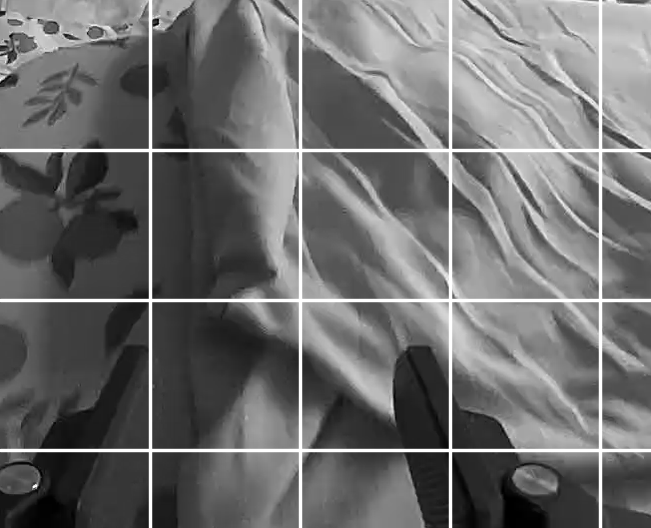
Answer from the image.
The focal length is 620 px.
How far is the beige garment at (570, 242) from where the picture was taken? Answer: Estimated at 192 mm.
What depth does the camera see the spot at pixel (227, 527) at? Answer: The depth is 132 mm.
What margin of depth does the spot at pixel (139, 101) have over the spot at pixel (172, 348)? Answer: It's 53 mm farther away.
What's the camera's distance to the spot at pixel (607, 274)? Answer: Approximately 188 mm.
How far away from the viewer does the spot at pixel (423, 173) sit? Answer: It's 189 mm away.
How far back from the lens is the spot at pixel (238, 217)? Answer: I'd say 163 mm.
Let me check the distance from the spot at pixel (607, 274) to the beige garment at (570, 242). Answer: Somewhere around 17 mm.
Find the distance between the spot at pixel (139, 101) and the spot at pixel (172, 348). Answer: About 103 mm, straight-line.
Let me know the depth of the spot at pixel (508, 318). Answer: I'd estimate 175 mm.
